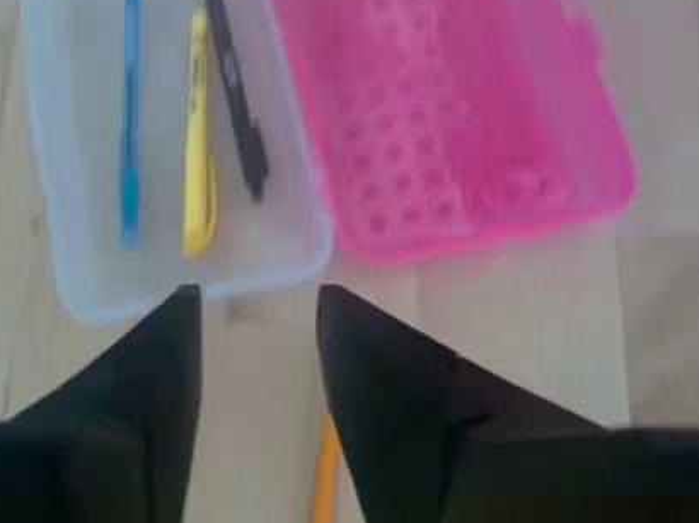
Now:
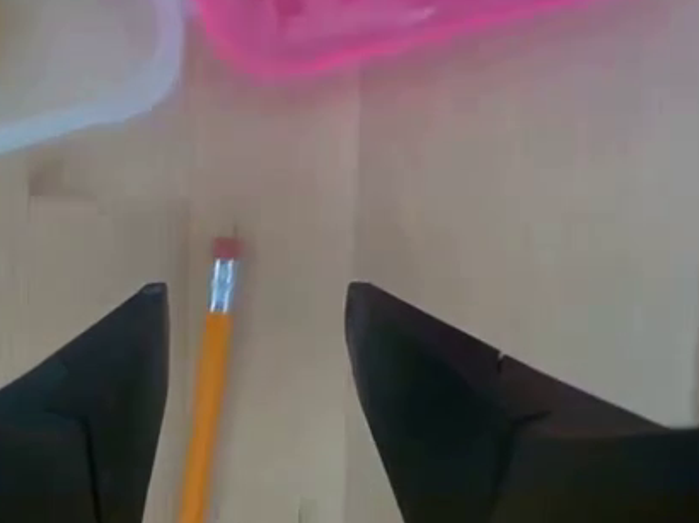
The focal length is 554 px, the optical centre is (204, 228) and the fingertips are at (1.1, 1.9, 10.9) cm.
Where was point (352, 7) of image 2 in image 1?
[414, 226]
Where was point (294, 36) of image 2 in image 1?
[382, 240]
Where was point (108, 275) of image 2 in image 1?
[271, 376]
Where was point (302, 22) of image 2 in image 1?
[386, 233]
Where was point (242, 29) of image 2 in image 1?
[356, 236]
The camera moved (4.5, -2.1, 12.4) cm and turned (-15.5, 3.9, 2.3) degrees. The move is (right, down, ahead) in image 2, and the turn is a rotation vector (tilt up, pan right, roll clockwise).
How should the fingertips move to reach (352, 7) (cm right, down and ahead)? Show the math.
Match in image 1: (414, 226)
Lens distortion: small
Without the rotation = (414, 226) rotated by (15.5, -3.9, -2.3) degrees = (376, 66)
Parallax in y = 66 - 7 = 59 px
Pixels from centre = 66 - 228 = -162 px
Depth = (focal length × move down - pixels from centre × move ahead) / parallax = (554 × (-2.1) - (-162) × 12.4) / 59 = (-1163.4 - (-2008.8)) / 59 = 845.4 / 59 = 14.3 cm
Right of the camera = (x - centre x) × depth / focal length = (352 - 204) × 14.3 / 554 = 3.8 cm
Down from the camera = (y - centre y) × depth / focal length = (7 - 228) × 14.3 / 554 = -5.7 cm
Offset = (right, down, depth) - fingertips = (3.8, -5.7, 14.3) - (1.1, 1.9, 10.9) = (2.7, -7.6, 3.4) cm
Between the fingers? no
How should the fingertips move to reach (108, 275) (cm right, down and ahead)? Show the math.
Match in image 1: (271, 376)
Lens distortion: small
Without the rotation = (271, 376) rotated by (15.5, -3.9, -2.3) degrees = (234, 220)
Parallax in x = 234 - 108 = 126 px
Pixels from centre = 234 - 204 = 30 px
Depth = (focal length × move right - pixels from centre × move ahead) / parallax = (554 × 4.5 - 30 × 12.4) / 126 = (2493 - 372) / 126 = 2121 / 126 = 16.8 cm
Right of the camera = (x - centre x) × depth / focal length = (108 - 204) × 16.8 / 554 = -2.9 cm
Down from the camera = (y - centre y) × depth / focal length = (275 - 228) × 16.8 / 554 = 1.4 cm
Offset = (right, down, depth) - fingertips = (-2.9, 1.4, 16.8) - (1.1, 1.9, 10.9) = (-4.0, -0.5, 5.9) cm
Between the fingers? no
